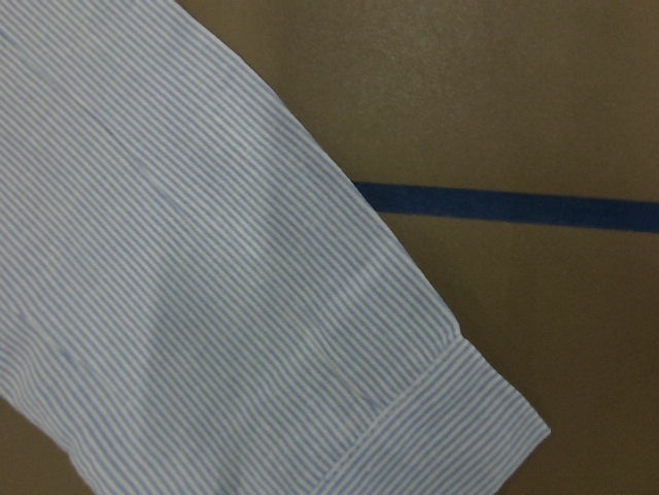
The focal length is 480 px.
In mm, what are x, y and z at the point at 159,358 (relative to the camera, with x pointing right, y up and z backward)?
(-59, -38, -163)

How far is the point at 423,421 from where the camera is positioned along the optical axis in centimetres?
15.1

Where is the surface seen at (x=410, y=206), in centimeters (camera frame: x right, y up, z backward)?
(2.7, 1.3, -16.2)

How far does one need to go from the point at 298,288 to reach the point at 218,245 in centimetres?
3.2

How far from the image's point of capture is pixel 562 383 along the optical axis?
155 millimetres

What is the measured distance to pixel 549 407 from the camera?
0.508 ft

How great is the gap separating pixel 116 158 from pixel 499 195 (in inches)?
5.31

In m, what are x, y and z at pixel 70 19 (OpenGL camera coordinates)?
(-0.097, 0.084, -0.176)

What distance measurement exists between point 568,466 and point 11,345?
0.643 feet

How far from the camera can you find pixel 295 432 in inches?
6.08

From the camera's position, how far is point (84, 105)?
0.570 feet

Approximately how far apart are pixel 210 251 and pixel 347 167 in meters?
0.056

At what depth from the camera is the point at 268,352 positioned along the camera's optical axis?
0.528 ft

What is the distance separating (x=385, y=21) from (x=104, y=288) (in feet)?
0.446

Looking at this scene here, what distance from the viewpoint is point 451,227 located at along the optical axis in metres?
0.160

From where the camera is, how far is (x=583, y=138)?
0.158 meters

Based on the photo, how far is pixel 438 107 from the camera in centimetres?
16.2

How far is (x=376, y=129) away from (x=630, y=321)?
0.104 metres
